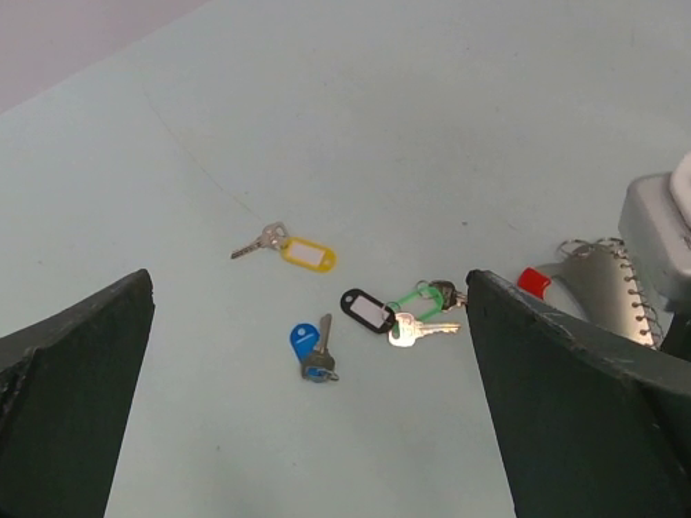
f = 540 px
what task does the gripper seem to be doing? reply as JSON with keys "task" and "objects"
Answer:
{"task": "probably picking up or sorting keys", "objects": ["keys", "key tags"]}
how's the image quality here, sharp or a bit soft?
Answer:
A bit soft, but readable
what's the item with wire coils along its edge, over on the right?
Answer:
It looks like a spiral-bound notebook.
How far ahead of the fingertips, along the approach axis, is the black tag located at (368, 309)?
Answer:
about 127 mm
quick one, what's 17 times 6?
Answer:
17 times 6 is 102.
